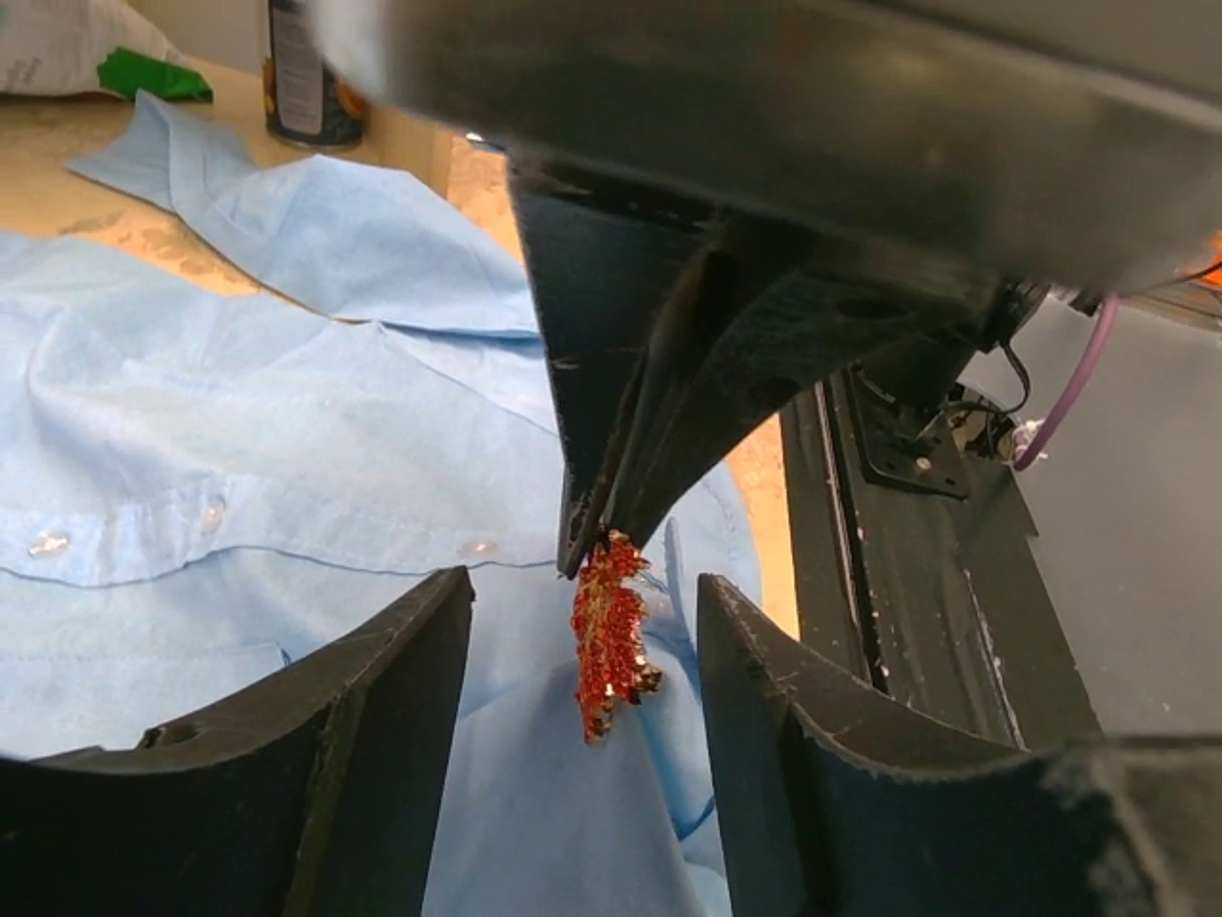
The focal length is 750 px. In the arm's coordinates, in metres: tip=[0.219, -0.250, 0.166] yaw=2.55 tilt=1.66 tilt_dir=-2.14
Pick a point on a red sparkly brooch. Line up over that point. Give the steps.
Red sparkly brooch: pixel (608, 610)
Where the gripper would land: (582, 587)
Gap right in the image ≈ 0.005 m
Gap up in the image ≈ -0.006 m
Image right, in the arm's axes = (cos(yaw), sin(yaw)) = (cos(2.55), sin(2.55)) = (-0.830, 0.558)
Image up, in the arm's axes = (-sin(yaw), cos(yaw)) = (-0.558, -0.830)
Move = gap right × image right + gap up × image up = 0.005 × (-0.830, 0.558) + (-0.006) × (-0.558, -0.830) = (-0.001, 0.008) m
Goal = tip + move = (0.219, -0.250) + (-0.001, 0.008) = (0.218, -0.242) m
Length of the move = √((-0.001)² + 0.008²) = 0.008 m
Lined up before moving (within 0.02 m)? 0.008 < 0.02, so yes
